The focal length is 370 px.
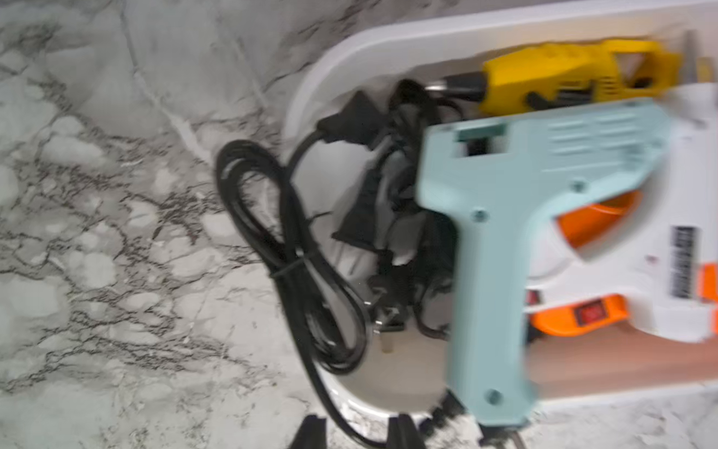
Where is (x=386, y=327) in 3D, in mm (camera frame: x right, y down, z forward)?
(15, 52, 200)

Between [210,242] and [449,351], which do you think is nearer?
[449,351]

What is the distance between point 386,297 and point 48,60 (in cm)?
22.3

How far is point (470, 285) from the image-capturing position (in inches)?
5.54

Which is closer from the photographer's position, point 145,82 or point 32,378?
point 145,82

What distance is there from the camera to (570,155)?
0.14 m

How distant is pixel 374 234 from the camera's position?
0.643 feet

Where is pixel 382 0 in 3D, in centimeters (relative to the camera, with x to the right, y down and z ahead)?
(1.3, -11.5, 20.0)

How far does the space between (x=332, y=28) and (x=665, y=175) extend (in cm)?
17.0

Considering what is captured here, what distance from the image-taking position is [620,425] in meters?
0.25

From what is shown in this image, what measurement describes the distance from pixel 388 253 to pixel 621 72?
0.13 m

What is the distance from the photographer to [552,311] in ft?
0.58

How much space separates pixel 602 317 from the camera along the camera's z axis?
0.584 ft

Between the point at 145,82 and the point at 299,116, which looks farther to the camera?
the point at 145,82

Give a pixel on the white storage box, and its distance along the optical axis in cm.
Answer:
[380, 44], 14.8 cm

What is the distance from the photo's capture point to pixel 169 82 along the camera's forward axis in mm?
203

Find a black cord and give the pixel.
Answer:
[295, 252]

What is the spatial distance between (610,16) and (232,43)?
18.0cm

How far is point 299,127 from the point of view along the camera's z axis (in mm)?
156
